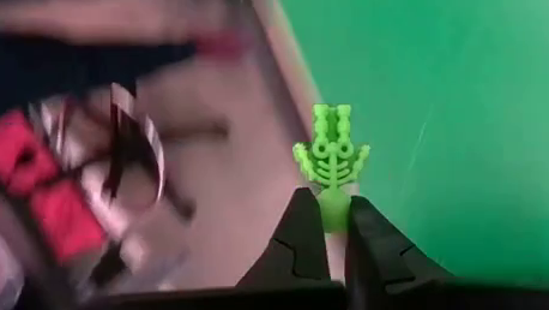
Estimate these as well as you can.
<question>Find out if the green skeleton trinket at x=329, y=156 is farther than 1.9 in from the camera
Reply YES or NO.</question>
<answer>YES</answer>
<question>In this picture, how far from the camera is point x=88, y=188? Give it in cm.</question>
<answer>Point x=88, y=188 lies at roughly 133.7 cm from the camera.</answer>
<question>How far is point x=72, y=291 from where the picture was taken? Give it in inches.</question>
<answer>Point x=72, y=291 appears at a camera distance of 29.8 in.</answer>
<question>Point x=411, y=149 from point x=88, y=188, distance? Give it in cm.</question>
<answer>Point x=88, y=188 lies at a distance from point x=411, y=149 of about 133.1 cm.</answer>
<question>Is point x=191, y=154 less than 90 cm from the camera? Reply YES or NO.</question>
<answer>NO</answer>
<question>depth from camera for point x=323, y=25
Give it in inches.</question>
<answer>Point x=323, y=25 sits 8.0 in from the camera.</answer>
